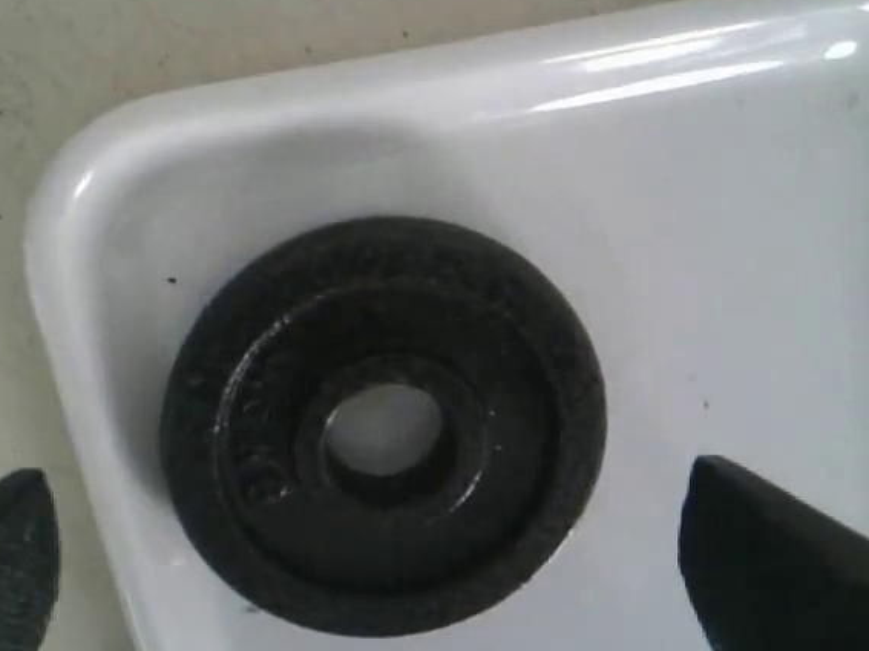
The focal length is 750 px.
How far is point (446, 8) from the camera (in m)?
0.150
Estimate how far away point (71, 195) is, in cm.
14.4
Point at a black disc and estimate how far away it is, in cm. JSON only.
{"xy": [359, 305], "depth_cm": 14.7}
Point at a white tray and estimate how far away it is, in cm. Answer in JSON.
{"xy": [670, 153], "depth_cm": 16.1}
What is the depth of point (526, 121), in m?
0.155
